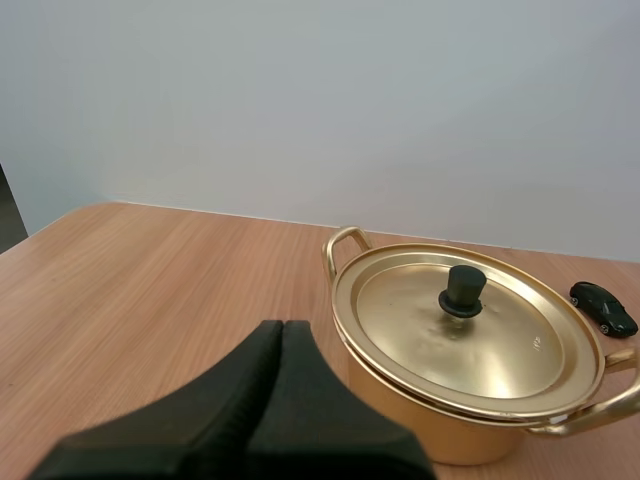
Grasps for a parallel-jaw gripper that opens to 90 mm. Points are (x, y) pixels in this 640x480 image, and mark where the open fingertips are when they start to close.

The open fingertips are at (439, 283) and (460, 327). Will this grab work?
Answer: Yes

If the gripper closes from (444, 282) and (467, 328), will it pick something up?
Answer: Yes

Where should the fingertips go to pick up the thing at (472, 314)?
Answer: [[403, 304], [518, 314]]

